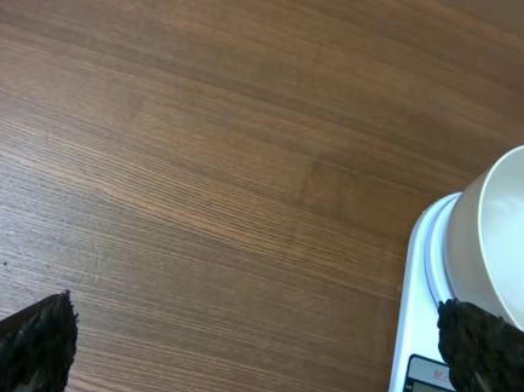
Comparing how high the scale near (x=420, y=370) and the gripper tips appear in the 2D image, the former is lower.
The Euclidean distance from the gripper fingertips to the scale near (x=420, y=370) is 257 millimetres.
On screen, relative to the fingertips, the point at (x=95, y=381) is lower.
